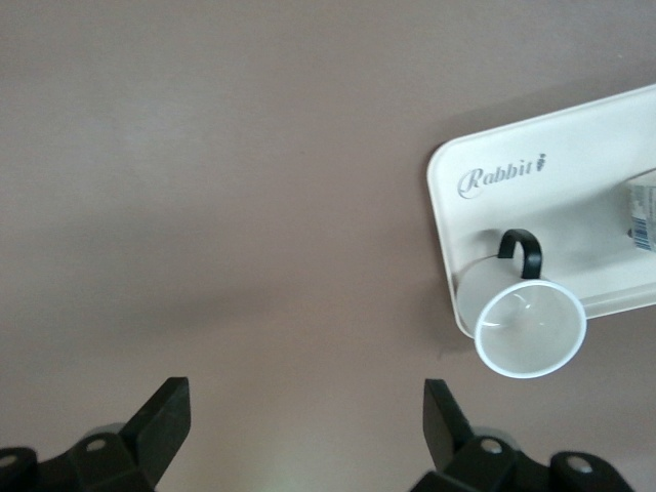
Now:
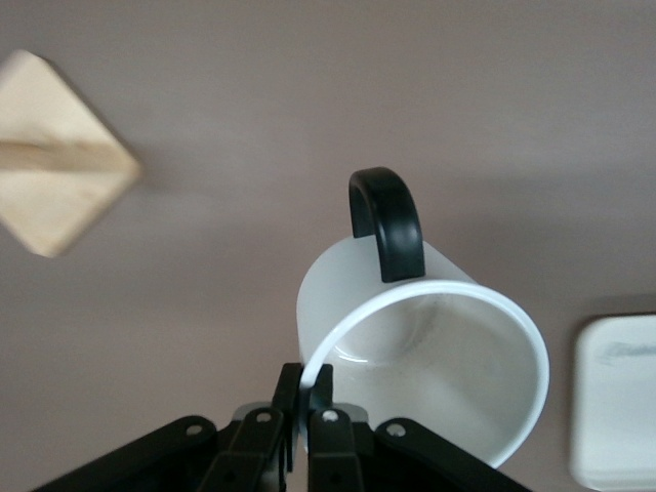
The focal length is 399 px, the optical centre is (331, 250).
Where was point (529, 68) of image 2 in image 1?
out of view
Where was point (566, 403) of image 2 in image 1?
[432, 253]
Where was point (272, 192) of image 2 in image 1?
[39, 70]
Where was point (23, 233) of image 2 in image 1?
out of view
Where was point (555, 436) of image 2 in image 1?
[429, 292]
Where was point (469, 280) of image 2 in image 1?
moved
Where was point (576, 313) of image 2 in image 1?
[418, 144]
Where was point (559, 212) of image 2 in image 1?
[366, 23]
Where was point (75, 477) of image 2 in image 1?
on the gripper
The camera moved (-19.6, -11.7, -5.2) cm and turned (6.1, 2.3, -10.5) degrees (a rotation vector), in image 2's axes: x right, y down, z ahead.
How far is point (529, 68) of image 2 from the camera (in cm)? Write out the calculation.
Match in image 1: out of view, so can't triangulate
Depth by eye ≈ 40.1 cm
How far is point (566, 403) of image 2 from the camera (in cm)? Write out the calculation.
Match in image 1: (432, 253)
Lens distortion: small
With the camera's turn undone = (432, 253) rotated by (-6.1, -2.3, 10.5) degrees = (410, 312)
Shift in x = 410 - 566 = -156 px
Pixels from centre = 410 - 331 = 79 px
Depth = (focal length × move right - pixels from centre × move ahead) / shift = (399 × (-19.6) - 79 × (-5.2)) / (-156) = (-7820.4 - (-410.8)) / (-156) = -7409.6 / (-156) = 47.5 cm
